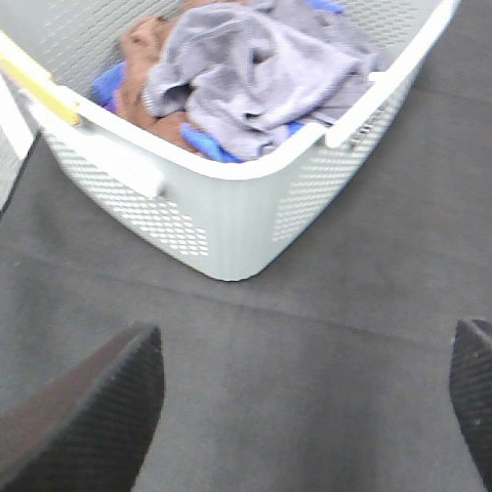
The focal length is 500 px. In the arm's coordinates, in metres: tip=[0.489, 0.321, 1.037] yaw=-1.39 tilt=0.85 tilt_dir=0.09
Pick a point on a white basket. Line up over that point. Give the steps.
White basket: at (220, 217)
Where the gripper would land: (251, 447)
Gap right in the image ≈ -0.034 m
Gap up in the image ≈ 0.132 m
Image right, in the arm's axes = (cos(yaw), sin(yaw)) = (cos(-1.39), sin(-1.39)) = (0.180, -0.984)
Image up, in the arm's axes = (-sin(yaw), cos(yaw)) = (0.984, 0.180)
Move = gap right × image right + gap up × image up = -0.034 × (0.180, -0.984) + 0.132 × (0.984, 0.180) = (0.124, 0.057) m
New position = tip + move = (0.489, 0.321) + (0.124, 0.057) = (0.613, 0.378) m
Distance to move = √(0.124² + 0.057²) = 0.136 m
Already lined up (within 0.02 m)? 0.136 ≥ 0.02, so no
